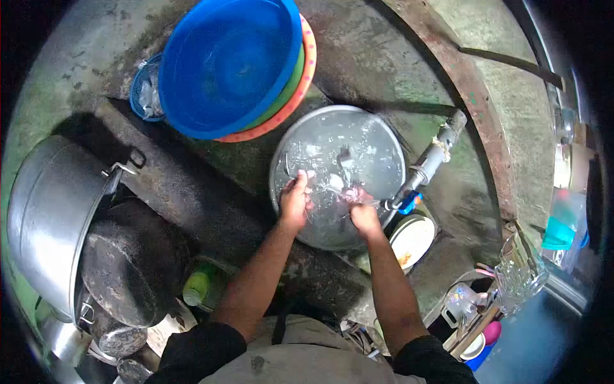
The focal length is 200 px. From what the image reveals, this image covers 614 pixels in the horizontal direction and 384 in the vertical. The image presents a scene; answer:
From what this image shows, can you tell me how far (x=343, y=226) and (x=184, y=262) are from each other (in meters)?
0.423

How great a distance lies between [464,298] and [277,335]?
780 millimetres

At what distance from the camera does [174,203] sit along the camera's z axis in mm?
367

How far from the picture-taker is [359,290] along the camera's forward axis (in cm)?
57.1

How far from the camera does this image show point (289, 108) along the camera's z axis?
0.314 metres

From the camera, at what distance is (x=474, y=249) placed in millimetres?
603

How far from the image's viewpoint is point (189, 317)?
450mm

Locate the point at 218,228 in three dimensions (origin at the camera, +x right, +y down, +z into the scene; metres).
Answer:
(-0.188, 0.059, 0.417)

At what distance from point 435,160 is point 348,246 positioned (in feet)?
1.226

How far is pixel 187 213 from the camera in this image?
0.381 m

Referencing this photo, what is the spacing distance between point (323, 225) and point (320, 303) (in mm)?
234

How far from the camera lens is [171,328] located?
0.377 metres

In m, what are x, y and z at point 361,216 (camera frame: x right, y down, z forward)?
(0.138, 0.032, 0.437)

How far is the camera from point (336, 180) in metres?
0.486

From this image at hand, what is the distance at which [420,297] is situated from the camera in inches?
30.70

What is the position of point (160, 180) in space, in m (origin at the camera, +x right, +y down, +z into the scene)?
(-0.310, -0.048, 0.348)
